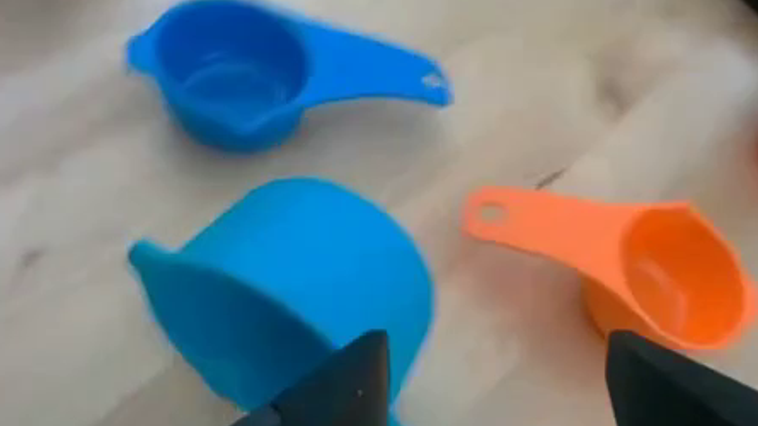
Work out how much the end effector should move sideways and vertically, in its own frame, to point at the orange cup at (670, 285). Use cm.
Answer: 10.5 centimetres right, then 4.8 centimetres down
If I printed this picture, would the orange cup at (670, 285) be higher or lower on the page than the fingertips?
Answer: higher
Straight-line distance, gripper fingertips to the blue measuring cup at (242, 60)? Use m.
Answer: approximately 0.211 metres
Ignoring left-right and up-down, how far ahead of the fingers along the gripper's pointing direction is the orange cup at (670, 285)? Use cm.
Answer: approximately 16.4 centimetres
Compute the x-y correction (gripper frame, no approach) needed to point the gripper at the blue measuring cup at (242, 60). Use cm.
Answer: 10.2 centimetres left, then 5.8 centimetres up
